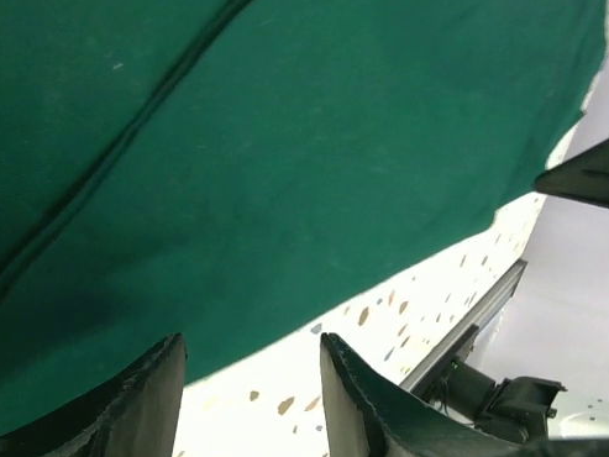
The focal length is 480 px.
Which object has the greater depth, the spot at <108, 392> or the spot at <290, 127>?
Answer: The spot at <290, 127>
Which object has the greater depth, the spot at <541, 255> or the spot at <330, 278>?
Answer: The spot at <541, 255>
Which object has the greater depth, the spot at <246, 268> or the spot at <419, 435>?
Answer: The spot at <246, 268>
